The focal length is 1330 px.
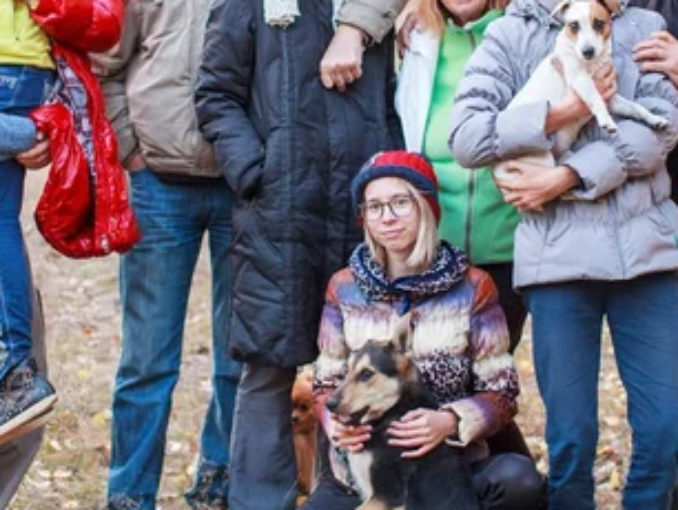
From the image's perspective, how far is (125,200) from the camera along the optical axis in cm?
440

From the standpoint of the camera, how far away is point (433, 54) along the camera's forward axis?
13.9 ft

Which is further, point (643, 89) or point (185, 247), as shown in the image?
point (185, 247)

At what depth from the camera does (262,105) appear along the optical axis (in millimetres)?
4361

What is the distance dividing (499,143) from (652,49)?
0.55 metres

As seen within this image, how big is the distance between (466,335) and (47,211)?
4.65ft

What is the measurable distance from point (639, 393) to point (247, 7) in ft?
5.70

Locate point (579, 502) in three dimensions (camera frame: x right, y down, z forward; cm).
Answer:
(71, 72, 399)

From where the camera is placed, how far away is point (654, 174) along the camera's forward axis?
12.8ft

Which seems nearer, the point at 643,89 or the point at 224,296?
the point at 643,89

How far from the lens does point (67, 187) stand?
4287 millimetres

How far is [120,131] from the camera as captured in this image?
4.64 metres

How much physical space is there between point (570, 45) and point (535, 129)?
258 millimetres

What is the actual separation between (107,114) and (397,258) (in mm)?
1259

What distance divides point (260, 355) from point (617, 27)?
1.55 metres

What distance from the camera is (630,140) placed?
3775 millimetres

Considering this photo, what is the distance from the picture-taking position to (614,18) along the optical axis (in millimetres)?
3993

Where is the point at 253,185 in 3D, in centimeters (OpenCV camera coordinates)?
(-28, -23, 431)

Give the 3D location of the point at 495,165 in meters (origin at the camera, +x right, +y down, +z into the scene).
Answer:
(0.46, -0.26, 3.92)

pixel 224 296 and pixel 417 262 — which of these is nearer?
pixel 417 262

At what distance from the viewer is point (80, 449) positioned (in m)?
6.18
